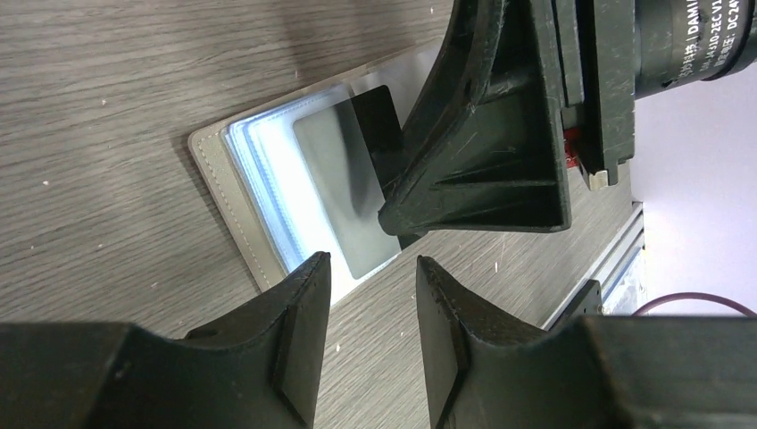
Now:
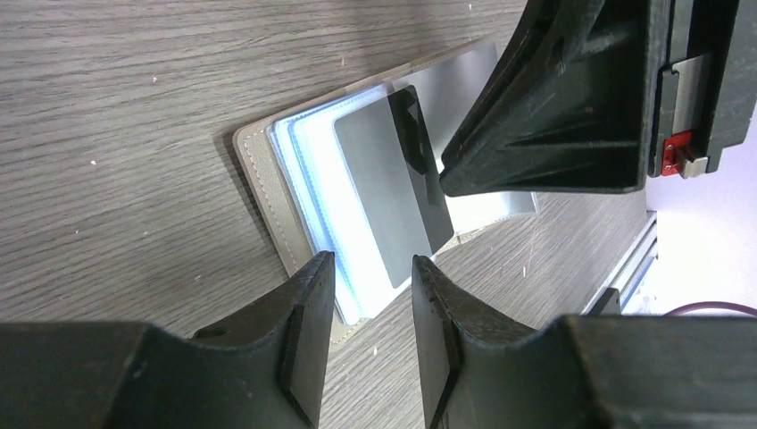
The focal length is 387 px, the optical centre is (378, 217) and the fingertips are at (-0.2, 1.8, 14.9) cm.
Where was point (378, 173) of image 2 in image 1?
[340, 173]
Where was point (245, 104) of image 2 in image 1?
[196, 119]
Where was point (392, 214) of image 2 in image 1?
[354, 214]
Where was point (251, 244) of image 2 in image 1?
[207, 251]
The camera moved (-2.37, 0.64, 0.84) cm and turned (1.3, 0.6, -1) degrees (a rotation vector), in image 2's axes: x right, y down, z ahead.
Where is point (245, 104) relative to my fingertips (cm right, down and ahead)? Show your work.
Match in image 1: (196, 119)
Lens distortion: small
Corrected for the turn = (196, 119) rotated by (-1.3, -0.6, 1) degrees = (194, 125)
Parallax in x = 194 − 245 = -51 px
Pixels from centre = 194 − 378 = -184 px
Depth = (focal length × move right − pixels from centre × move ahead) ÷ parallax = (387 × (-2.37) − (-184) × 0.84) ÷ (-51) = (-917.19 − (-154.56)) ÷ (-51) = -762.63 ÷ (-51) = 15.0 cm
Right of the camera = (x − centre x) × depth ÷ focal length = (245 − 378) × 15.0 ÷ 387 = -5.2 cm
Down from the camera = (y − centre y) × depth ÷ focal length = (104 − 217) × 15.0 ÷ 387 = -4.4 cm
Offset = (right, down, depth) − fingertips = (-5.2, -4.4, 15.0) − (-0.2, 1.8, 14.9) = (-5.0, -6.2, 0.1) cm
Between the fingers? no
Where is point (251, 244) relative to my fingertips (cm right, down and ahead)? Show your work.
Match in image 1: (207, 251)
Lens distortion: small
Corrected for the turn = (207, 251) rotated by (-1.3, -0.6, 1) degrees = (201, 257)
Parallax in x = 201 − 251 = -50 px
Pixels from centre = 201 − 378 = -177 px
Depth = (focal length × move right − pixels from centre × move ahead) ÷ parallax = (387 × (-2.37) − (-177) × 0.84) ÷ (-50) = (-917.19 − (-148.68)) ÷ (-50) = -768.51 ÷ (-50) = 15.4 cm
Right of the camera = (x − centre x) × depth ÷ focal length = (251 − 378) × 15.4 ÷ 387 = -5.1 cm
Down from the camera = (y − centre y) × depth ÷ focal length = (244 − 217) × 15.4 ÷ 387 = 1.1 cm
Offset = (right, down, depth) − fingertips = (-5.1, 1.1, 15.4) − (-0.2, 1.8, 14.9) = (-4.9, -0.7, 0.5) cm
Between the fingers? maybe
